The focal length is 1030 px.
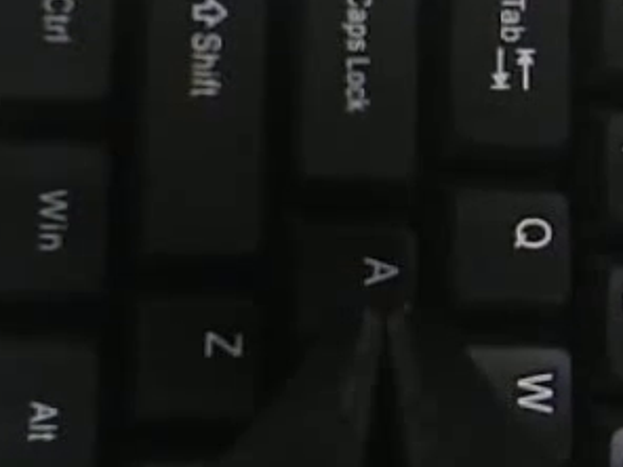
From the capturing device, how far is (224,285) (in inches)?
5.08

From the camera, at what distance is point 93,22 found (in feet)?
0.425

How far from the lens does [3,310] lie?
0.430 ft

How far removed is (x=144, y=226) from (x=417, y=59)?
4.0 cm

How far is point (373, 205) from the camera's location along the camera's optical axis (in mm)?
128

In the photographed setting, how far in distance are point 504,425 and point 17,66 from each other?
0.077 meters

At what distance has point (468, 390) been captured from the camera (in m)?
0.095

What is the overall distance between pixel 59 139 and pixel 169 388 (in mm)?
33

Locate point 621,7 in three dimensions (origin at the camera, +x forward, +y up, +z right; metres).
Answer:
(0.127, 0.028, 0.039)

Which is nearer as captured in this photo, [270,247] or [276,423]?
[276,423]

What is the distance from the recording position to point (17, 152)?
0.430 ft

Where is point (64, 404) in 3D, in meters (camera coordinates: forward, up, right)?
(0.130, -0.020, -0.030)

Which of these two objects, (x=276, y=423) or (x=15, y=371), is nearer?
(x=276, y=423)

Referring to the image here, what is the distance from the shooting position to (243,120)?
0.421ft

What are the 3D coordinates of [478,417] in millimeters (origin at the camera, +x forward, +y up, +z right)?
(90, -16, 14)

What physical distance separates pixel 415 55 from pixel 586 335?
0.040 metres

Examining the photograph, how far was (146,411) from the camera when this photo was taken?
12.9cm

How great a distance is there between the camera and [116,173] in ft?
0.426
